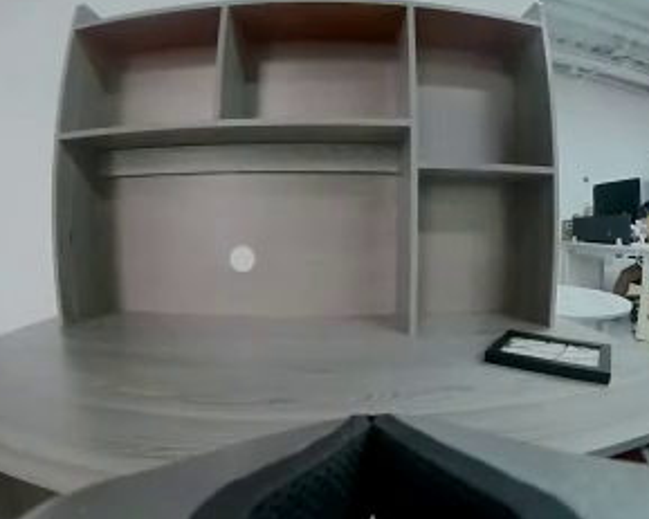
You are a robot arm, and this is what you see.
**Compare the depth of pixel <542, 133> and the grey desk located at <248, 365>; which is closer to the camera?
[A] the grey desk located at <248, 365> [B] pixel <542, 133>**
[A] the grey desk located at <248, 365>

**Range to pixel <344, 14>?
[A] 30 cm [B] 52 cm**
[B] 52 cm

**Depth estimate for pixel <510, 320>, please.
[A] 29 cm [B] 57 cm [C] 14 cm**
[B] 57 cm

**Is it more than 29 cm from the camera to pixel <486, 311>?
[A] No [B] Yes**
[B] Yes

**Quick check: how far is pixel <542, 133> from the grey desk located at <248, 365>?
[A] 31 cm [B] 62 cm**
[B] 62 cm

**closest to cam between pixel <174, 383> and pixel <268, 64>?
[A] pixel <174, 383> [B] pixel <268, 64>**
[A] pixel <174, 383>

